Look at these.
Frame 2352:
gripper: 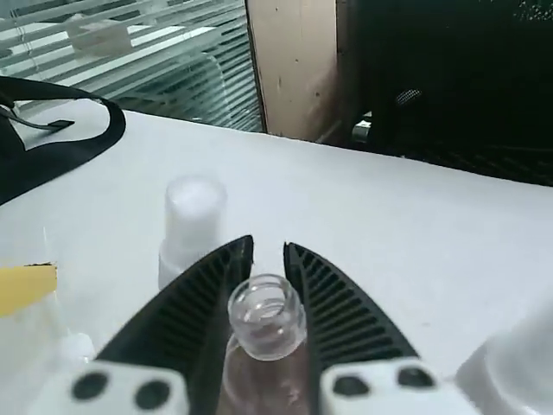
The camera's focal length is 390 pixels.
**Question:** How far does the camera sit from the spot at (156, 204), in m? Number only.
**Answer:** 0.413

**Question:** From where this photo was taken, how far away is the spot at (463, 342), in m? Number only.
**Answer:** 0.242

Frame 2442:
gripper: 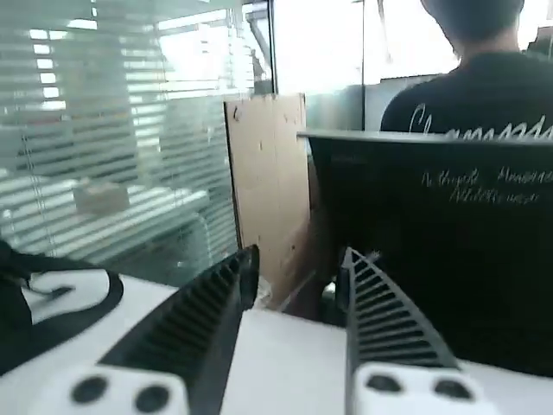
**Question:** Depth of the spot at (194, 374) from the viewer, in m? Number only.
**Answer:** 0.084

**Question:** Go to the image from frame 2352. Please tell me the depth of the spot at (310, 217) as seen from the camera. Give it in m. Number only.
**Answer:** 0.368

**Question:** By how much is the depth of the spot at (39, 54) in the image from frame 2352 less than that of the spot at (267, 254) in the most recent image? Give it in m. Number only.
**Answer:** 0.631

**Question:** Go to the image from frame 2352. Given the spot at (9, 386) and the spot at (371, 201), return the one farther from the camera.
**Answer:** spot at (371, 201)

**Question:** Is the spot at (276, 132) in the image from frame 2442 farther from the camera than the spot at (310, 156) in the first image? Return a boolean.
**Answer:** true

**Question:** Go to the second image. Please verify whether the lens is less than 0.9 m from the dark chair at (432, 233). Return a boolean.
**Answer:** true

